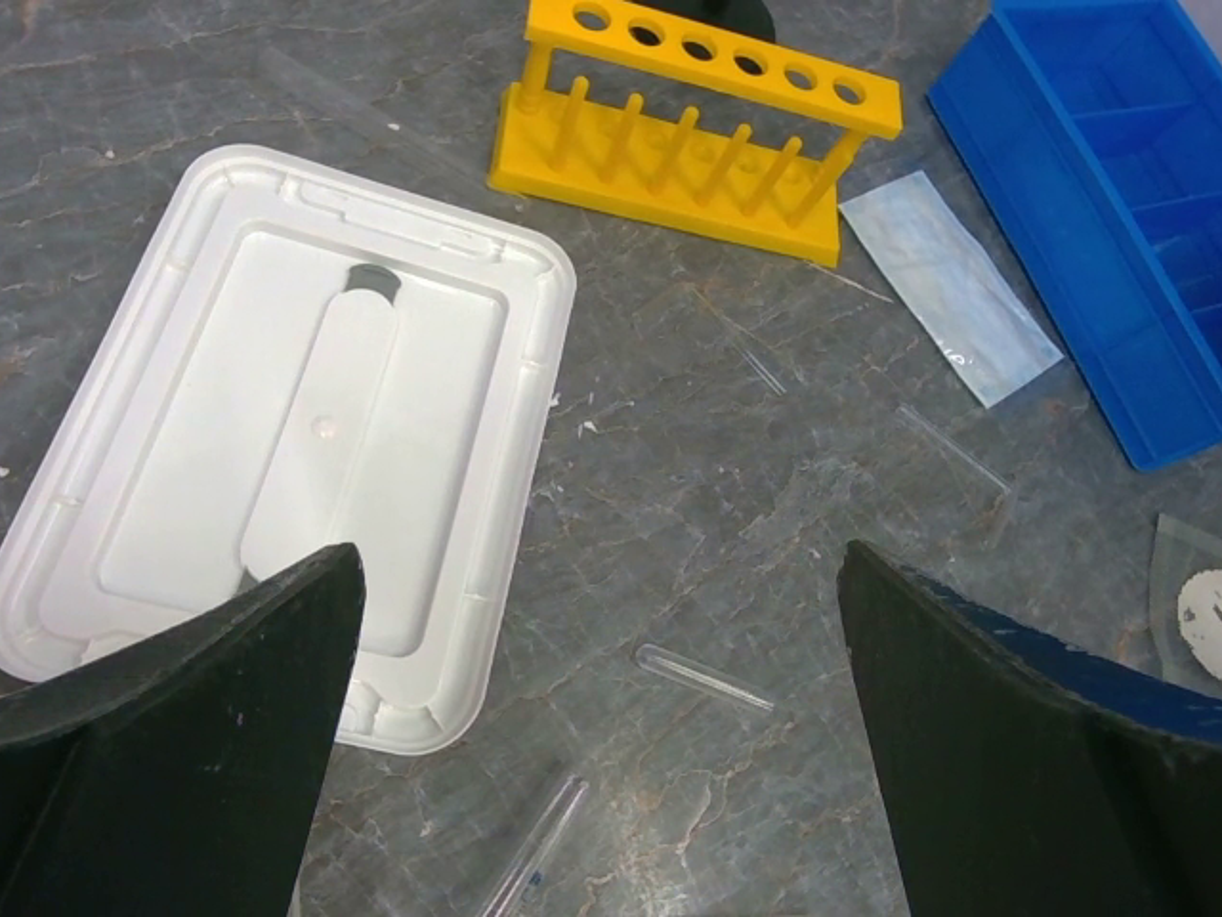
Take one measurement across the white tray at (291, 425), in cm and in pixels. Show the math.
Actual size: about 22.2 cm
Edge pixels: (76, 398), (526, 500)
Apparent size = sqrt((526 - 76)^2 + (500 - 398)^2) = 461 px
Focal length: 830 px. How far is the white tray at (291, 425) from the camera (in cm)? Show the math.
Depth = focal length * actual size / apparent size = 830 * 22.2 / 461 = 40.0 cm
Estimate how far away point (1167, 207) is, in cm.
59.4
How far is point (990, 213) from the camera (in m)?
0.621
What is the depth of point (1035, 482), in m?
0.540
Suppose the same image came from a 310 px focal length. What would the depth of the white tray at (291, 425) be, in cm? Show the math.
Depth = focal length * actual size / apparent size = 310 * 22.2 / 461 = 14.9 cm
